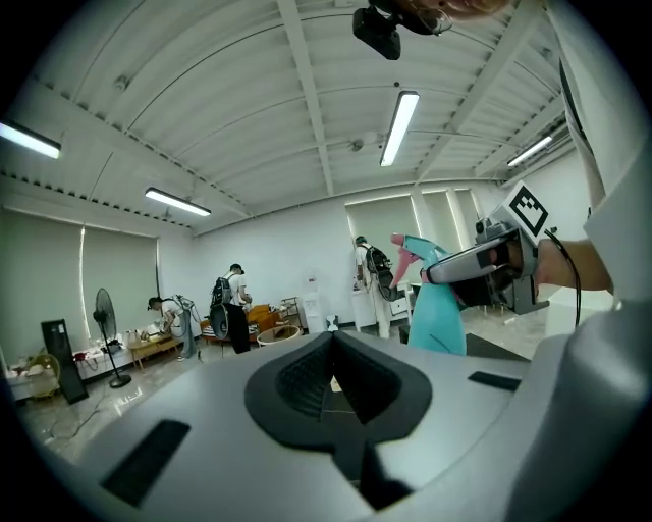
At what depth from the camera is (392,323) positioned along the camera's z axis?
267.9 cm

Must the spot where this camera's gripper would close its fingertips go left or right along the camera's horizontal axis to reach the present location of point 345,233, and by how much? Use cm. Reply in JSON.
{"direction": "right", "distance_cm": 36.1}

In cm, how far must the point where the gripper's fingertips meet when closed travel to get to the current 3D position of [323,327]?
278.0

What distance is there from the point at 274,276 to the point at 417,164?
3.75 metres

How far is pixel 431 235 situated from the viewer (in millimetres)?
2999

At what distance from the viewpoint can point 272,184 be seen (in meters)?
2.49

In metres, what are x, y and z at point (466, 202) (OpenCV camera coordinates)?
(3.431, -1.409, 2.927)

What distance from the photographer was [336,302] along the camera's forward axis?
3.05 metres

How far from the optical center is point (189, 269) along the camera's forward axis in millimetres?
3123

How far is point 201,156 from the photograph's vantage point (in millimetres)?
1401

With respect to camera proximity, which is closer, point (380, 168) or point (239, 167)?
point (239, 167)

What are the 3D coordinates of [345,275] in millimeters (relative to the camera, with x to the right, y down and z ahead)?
(361, 341, 3072)

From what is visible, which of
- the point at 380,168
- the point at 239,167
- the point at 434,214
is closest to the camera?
the point at 239,167

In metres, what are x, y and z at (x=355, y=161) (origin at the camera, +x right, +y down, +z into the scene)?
(0.447, -1.615, 2.278)

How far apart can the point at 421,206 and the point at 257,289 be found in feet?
13.47

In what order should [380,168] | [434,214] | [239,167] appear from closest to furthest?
[239,167], [380,168], [434,214]

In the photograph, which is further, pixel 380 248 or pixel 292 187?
pixel 380 248

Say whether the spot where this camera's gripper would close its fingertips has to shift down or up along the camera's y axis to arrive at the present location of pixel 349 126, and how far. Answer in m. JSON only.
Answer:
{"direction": "up", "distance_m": 1.684}

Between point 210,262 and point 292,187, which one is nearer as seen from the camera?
point 292,187

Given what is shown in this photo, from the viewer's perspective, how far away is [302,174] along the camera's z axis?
94.76 inches

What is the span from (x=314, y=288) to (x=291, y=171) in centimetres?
204.8

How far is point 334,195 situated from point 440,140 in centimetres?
212.7

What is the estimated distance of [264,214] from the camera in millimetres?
3286

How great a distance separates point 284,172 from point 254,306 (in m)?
2.73

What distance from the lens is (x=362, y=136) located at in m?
1.43

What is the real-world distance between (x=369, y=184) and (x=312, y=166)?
1255mm

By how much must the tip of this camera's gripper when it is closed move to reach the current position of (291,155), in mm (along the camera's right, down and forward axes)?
(-518, -1518, 1793)
